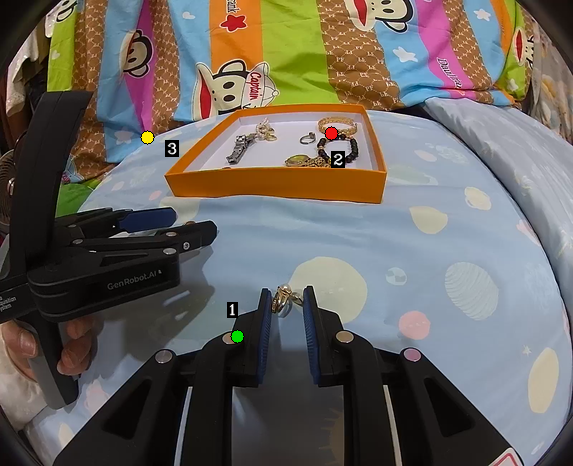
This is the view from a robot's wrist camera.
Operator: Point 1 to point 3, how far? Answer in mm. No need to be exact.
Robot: 694mm
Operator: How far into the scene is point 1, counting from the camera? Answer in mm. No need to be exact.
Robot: 77mm
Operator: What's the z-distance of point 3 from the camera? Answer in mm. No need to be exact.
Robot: 520mm
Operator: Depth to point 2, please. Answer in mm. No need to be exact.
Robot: 270mm
